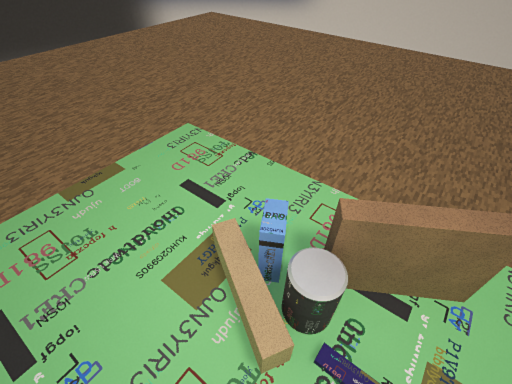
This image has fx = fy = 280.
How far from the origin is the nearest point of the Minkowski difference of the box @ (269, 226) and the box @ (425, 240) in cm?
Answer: roughly 6.4 cm
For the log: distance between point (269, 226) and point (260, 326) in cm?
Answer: roughly 12.4 cm
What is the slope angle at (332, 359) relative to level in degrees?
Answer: roughly 0 deg
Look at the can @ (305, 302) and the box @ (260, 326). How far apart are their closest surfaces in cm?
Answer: roughly 1.7 cm
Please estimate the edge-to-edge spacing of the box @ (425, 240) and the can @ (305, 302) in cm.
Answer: roughly 1.0 cm
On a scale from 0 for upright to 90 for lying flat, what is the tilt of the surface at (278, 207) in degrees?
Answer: roughly 90 deg
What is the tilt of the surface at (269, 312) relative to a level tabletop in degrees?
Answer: roughly 0 deg
